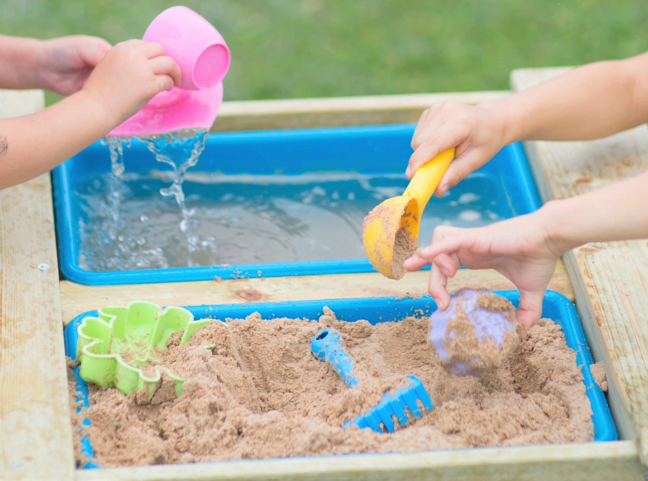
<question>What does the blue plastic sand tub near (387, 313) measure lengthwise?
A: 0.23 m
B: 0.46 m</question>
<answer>B</answer>
